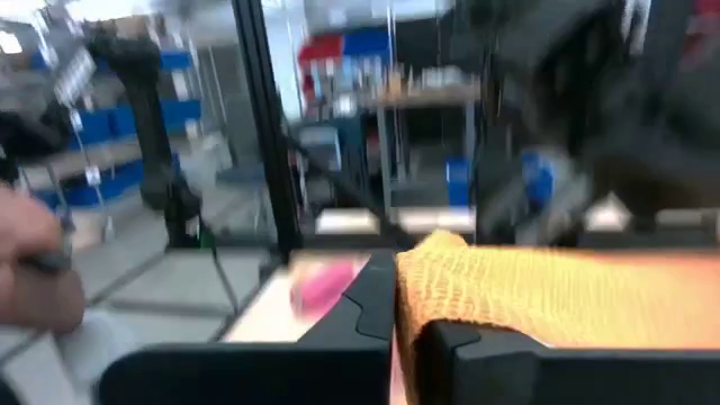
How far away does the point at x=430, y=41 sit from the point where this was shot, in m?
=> From the viewpoint of this photo, the point at x=430, y=41 is 3.195 meters away.
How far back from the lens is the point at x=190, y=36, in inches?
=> The point at x=190, y=36 sits 134.0 inches from the camera.
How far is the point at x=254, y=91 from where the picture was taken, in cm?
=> The camera sees the point at x=254, y=91 at a depth of 57.6 centimeters.
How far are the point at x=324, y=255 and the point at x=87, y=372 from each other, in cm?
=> distance from the point at x=324, y=255 to the point at x=87, y=372 is roughly 38.3 centimeters
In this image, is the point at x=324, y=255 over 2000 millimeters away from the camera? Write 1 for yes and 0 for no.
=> 0
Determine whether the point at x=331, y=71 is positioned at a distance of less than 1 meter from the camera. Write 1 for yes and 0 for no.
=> 0
